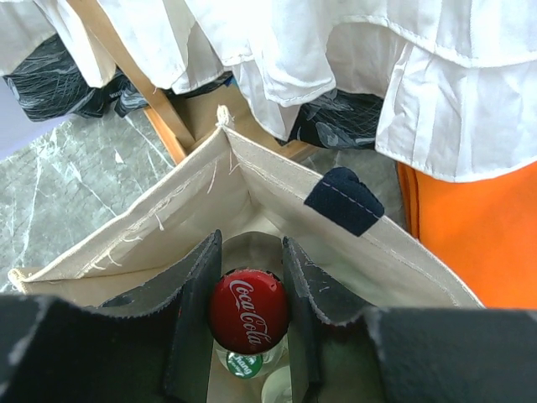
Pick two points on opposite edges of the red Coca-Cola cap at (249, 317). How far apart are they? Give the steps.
Real size ≈ 2.9 cm
Opposite edges: (249, 269), (249, 353)
Apparent size = 353 - 269 = 84 px
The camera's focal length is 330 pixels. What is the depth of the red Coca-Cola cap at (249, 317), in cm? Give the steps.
Depth = focal length * real size / apparent size = 330 * 2.9 / 84 = 11.4 cm
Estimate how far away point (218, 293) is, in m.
0.10
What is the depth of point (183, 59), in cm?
20.9
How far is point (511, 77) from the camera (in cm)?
14.9
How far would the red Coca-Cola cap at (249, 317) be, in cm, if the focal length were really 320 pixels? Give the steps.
Depth = focal length * real size / apparent size = 320 * 2.9 / 84 = 11.0 cm
